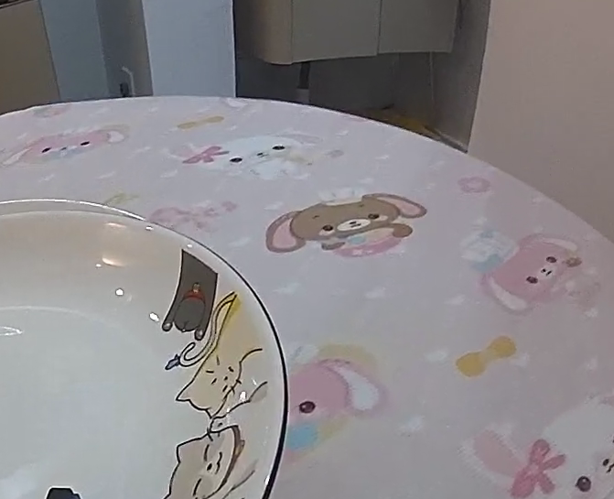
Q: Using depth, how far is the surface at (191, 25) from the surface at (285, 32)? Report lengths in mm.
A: 283 millimeters
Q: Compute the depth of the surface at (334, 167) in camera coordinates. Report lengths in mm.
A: 354 millimeters
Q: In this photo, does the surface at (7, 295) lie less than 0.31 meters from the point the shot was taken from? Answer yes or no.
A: Yes
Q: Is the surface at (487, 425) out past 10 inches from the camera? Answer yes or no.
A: No
